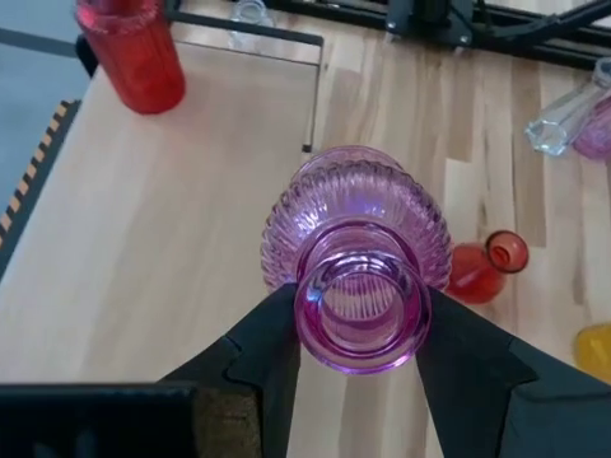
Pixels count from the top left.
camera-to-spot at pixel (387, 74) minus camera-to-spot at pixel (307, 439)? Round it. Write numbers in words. eighteen centimetres
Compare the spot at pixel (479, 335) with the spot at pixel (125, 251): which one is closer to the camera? the spot at pixel (479, 335)
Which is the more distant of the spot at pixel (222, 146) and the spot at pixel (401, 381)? the spot at pixel (401, 381)
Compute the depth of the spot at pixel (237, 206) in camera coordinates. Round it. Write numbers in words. thirty-four centimetres
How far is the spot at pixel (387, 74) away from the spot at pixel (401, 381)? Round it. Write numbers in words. forty-one centimetres
